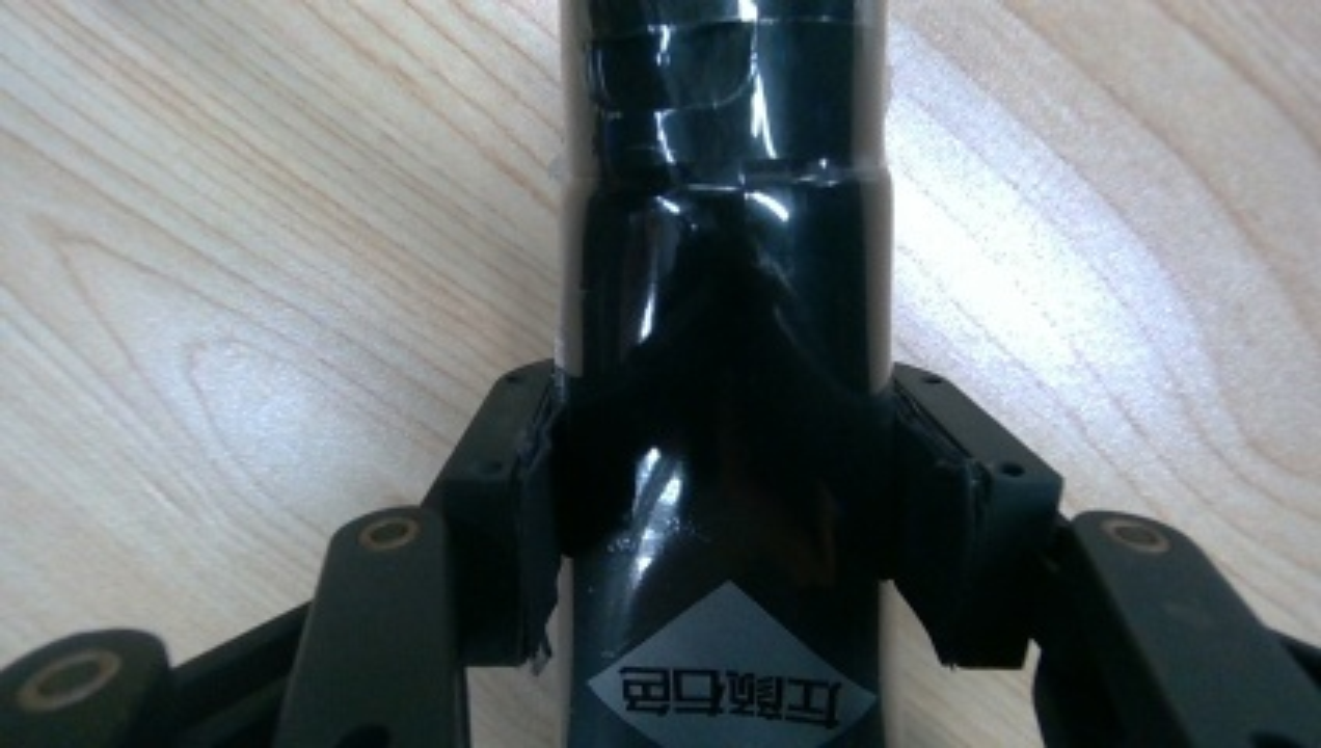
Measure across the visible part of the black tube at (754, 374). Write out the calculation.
Actual size ≈ 3.9 cm
Edges: (562, 374), (889, 374)
Size in the image = 889 - 562 = 327 px
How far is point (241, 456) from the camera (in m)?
0.116
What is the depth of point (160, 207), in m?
0.110
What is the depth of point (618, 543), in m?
0.079
